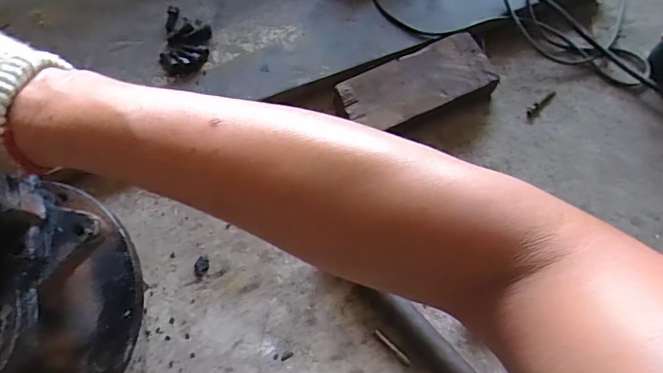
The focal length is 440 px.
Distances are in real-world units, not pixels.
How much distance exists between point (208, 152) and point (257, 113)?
0.031 metres

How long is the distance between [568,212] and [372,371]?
39.9 centimetres

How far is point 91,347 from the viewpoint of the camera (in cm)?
46.0

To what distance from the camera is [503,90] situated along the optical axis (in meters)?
0.661

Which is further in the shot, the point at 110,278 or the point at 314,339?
the point at 314,339

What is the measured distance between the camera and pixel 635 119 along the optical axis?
2.037 ft

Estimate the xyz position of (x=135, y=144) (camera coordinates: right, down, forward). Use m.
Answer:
(-0.091, -0.020, 0.206)

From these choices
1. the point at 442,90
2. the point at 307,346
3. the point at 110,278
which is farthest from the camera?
the point at 442,90

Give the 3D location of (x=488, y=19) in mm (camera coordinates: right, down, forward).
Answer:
(231, -245, 653)

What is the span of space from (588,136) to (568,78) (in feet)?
0.317

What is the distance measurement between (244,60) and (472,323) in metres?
0.568

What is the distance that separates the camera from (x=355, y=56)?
65.3 centimetres

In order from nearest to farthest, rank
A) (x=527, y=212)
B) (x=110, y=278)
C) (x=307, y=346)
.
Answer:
(x=527, y=212), (x=110, y=278), (x=307, y=346)

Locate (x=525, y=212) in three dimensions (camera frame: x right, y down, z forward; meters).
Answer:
(0.084, 0.011, 0.193)

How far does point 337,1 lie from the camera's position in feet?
2.288

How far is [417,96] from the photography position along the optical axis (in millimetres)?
614

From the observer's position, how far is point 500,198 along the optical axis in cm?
19.6

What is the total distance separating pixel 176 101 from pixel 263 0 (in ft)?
1.786

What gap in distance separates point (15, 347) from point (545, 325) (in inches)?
15.39

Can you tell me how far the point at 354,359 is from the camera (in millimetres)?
541

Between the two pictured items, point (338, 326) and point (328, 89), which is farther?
point (328, 89)

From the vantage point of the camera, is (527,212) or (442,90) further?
(442,90)

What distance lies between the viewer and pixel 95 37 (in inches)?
27.39
